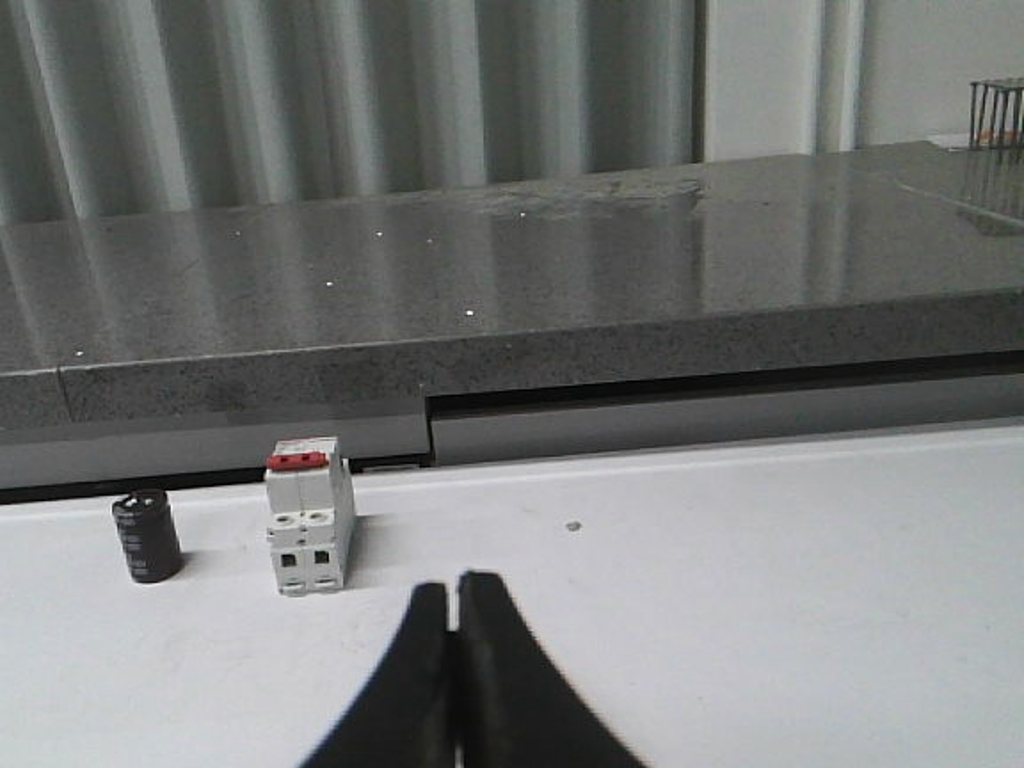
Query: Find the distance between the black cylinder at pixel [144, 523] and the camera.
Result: 486 mm
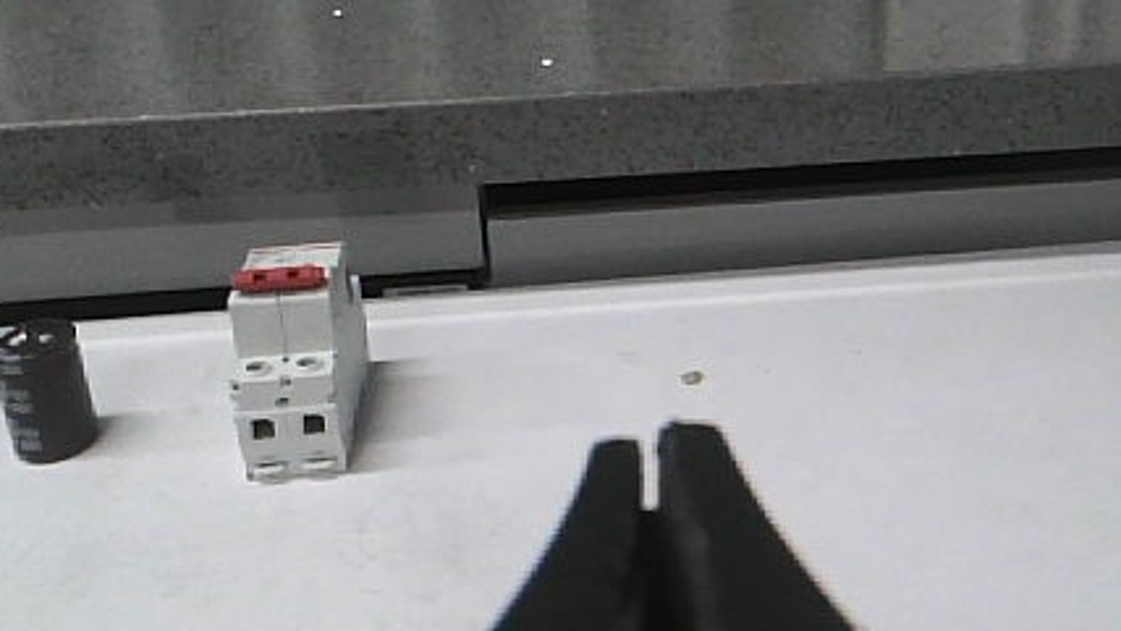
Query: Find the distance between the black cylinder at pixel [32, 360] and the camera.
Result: 467 mm
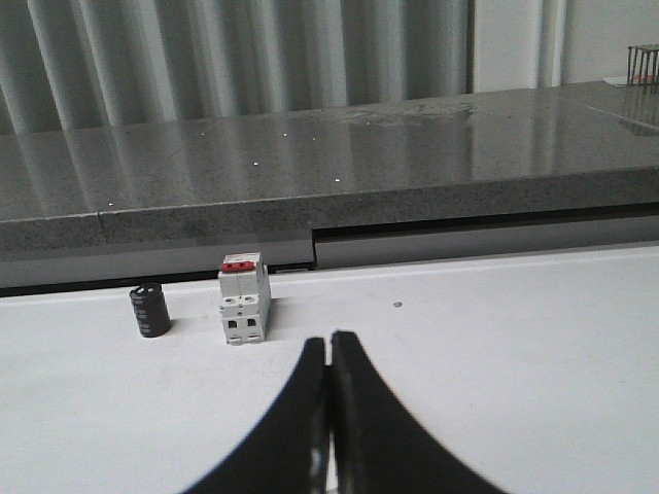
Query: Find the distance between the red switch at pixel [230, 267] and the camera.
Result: 467 mm
